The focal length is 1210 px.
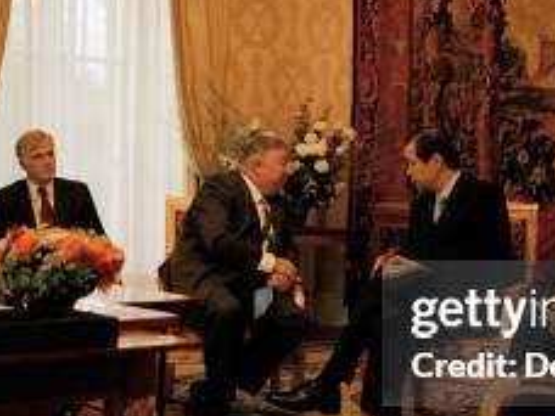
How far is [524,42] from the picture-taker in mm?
8285

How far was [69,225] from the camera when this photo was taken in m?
6.50

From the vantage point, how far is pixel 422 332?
5924mm

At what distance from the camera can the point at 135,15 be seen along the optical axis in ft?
29.0

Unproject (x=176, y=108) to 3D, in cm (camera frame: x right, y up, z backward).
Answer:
(-76, 75, -905)

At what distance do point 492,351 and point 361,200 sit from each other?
352 cm

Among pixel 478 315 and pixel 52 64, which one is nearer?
pixel 478 315

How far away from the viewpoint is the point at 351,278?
9438 mm

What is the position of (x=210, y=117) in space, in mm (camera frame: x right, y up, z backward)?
(-506, 681, -9106)

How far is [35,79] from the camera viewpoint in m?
8.37

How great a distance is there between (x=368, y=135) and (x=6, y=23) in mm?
2965

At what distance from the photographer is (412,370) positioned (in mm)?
5917

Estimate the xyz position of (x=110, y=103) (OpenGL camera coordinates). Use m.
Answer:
(-1.21, 0.76, -8.74)

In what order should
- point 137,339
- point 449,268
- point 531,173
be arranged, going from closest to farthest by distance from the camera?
point 137,339, point 449,268, point 531,173

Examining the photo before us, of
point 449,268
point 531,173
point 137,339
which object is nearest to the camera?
point 137,339

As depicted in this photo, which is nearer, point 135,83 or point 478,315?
point 478,315

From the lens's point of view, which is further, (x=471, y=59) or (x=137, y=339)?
(x=471, y=59)

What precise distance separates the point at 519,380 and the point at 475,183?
2.30 metres

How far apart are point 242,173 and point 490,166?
2.83 meters

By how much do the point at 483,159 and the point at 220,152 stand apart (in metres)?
1.98

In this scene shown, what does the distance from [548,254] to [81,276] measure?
14.3 feet

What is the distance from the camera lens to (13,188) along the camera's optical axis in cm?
643

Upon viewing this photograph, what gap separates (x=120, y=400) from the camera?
3.36 metres
